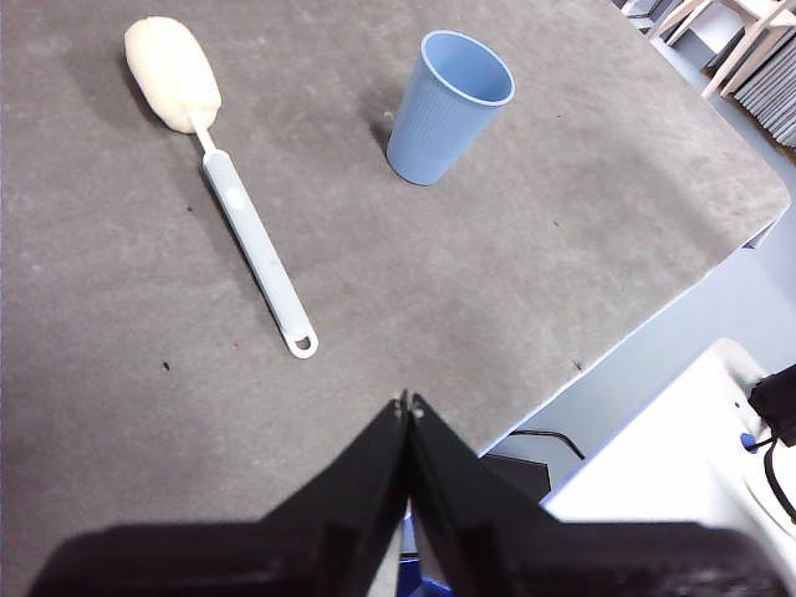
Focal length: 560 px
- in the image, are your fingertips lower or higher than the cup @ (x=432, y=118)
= lower
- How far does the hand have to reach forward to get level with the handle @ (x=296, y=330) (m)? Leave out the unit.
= 0.228
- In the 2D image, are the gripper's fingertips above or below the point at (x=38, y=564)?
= above
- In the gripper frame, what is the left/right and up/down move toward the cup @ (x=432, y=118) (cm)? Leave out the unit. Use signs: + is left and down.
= (-1.9, -5.0)
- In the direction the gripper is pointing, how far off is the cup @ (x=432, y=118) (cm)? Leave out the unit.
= 33.8
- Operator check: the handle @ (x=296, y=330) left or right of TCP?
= left
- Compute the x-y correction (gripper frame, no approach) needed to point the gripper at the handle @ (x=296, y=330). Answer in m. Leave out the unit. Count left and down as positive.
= (0.073, 0.078)
